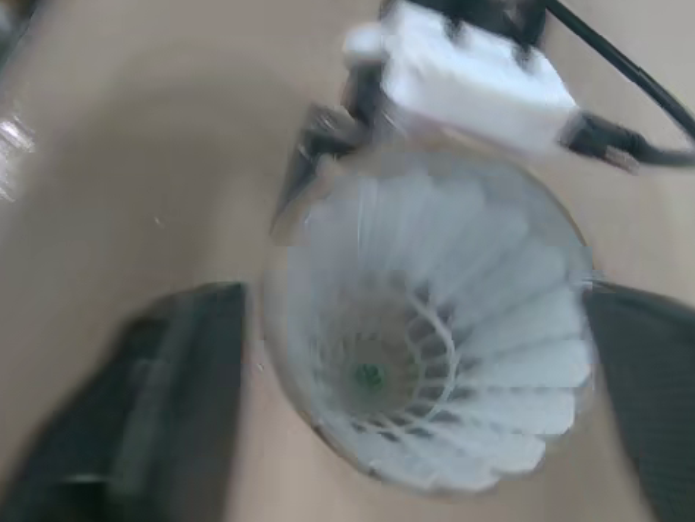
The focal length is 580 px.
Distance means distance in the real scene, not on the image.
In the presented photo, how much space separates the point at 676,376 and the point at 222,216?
230 millimetres

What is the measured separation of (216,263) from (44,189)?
87mm

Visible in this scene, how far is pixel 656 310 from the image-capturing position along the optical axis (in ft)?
0.266

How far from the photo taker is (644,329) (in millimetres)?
81

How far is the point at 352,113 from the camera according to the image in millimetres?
213

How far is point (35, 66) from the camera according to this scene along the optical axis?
1.002ft

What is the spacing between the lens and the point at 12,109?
0.287 meters

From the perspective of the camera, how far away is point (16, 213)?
0.836 feet

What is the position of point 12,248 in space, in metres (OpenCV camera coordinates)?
(-0.142, -0.005, 0.245)

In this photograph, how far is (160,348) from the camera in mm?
69

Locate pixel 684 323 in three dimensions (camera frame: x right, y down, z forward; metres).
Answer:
(0.045, 0.008, 0.075)

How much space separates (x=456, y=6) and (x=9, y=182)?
0.688ft

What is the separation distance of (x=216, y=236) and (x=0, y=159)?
10.7 centimetres

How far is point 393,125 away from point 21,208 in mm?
188

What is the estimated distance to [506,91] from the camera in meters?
0.140

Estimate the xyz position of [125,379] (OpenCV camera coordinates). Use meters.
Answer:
(-0.024, 0.013, 0.064)

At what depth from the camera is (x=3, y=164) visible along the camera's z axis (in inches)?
10.53

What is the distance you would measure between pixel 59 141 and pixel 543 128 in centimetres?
23.6

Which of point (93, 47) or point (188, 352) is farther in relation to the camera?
point (93, 47)

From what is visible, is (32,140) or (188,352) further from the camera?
(32,140)
